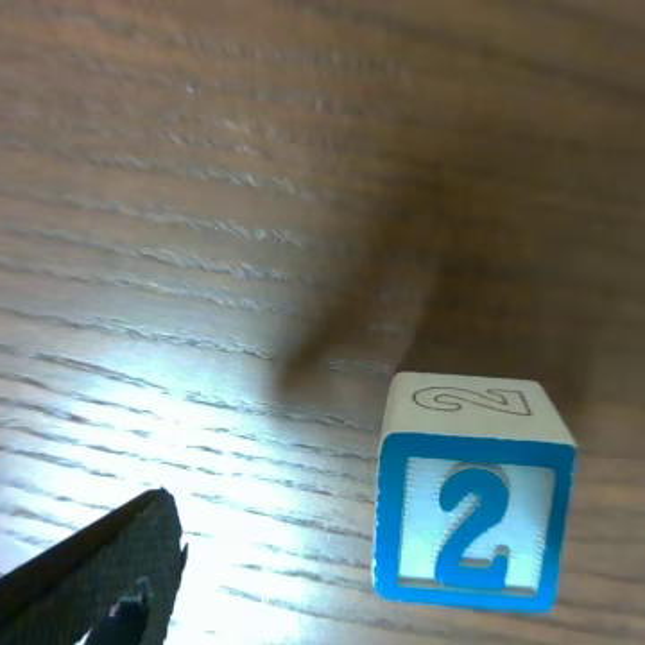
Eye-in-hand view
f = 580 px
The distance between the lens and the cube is 8.8 cm.
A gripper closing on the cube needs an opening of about 2.9 cm.
